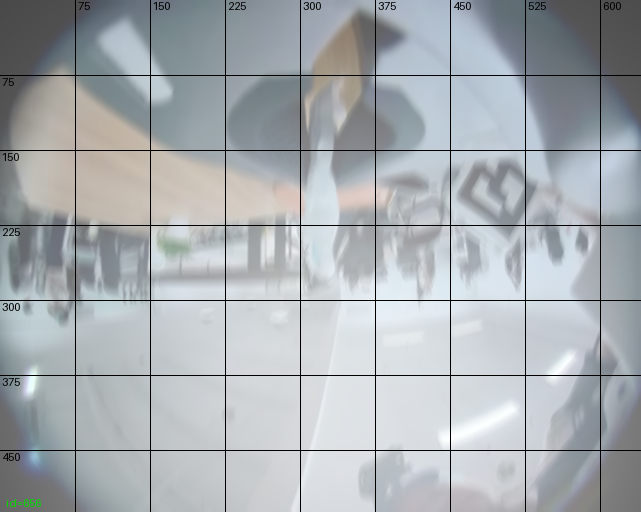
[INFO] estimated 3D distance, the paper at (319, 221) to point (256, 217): 559 mm
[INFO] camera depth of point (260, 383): 3003 mm
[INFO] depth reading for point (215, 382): 2760 mm
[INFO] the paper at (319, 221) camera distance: 97 mm
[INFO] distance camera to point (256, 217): 572 mm
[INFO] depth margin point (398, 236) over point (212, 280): 807 mm
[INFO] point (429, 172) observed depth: 123 mm
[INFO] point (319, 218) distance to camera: 97 mm
